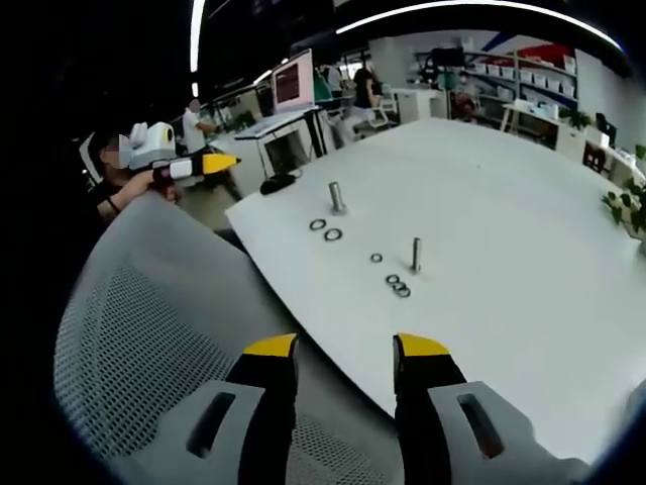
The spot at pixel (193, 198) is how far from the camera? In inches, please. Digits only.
128.4

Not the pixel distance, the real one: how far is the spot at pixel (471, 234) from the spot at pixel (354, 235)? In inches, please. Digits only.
8.2

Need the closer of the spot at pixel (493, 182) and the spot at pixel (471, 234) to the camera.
spot at pixel (471, 234)

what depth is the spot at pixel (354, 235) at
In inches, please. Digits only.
14.8

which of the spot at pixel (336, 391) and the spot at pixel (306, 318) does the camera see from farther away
spot at pixel (306, 318)

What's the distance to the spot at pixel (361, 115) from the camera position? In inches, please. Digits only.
83.5

